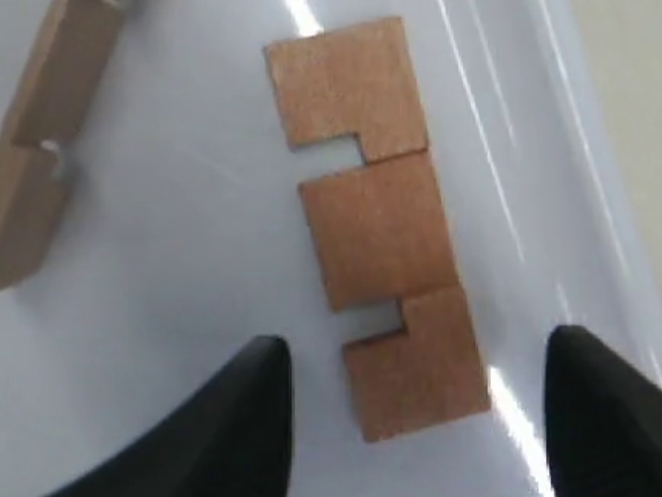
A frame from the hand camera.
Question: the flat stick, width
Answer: 1.0 inches.

